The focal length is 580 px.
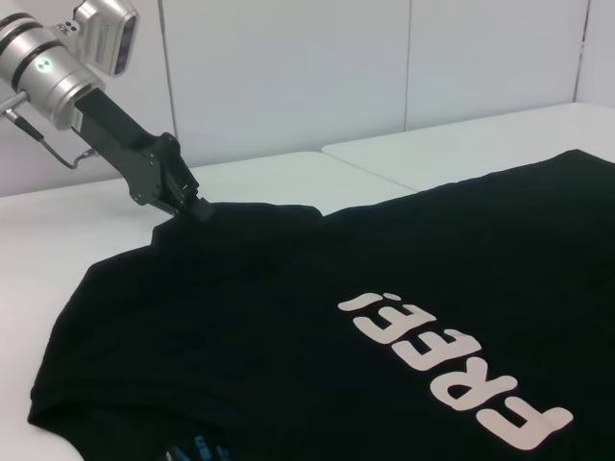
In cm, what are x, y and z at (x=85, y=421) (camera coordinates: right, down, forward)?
(-12.6, 10.5, 32.5)

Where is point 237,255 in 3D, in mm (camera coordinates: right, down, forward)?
(-65, 21, 498)

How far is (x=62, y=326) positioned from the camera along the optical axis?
403 millimetres

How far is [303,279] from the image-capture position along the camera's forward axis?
47.1cm

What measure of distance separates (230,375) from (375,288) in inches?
5.75

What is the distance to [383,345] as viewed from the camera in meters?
0.386

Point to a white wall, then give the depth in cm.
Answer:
[384, 59], 90.7 cm

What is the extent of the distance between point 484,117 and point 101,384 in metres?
0.866

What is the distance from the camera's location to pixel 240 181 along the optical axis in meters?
0.746

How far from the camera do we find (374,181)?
28.75 inches

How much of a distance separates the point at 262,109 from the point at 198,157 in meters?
0.115

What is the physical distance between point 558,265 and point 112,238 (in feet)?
1.360

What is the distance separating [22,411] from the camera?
1.124 ft

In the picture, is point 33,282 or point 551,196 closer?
point 33,282

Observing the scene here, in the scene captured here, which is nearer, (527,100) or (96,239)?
(96,239)

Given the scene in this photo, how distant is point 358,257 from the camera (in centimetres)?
50.7

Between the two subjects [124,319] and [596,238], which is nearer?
[124,319]

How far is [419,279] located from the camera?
472mm
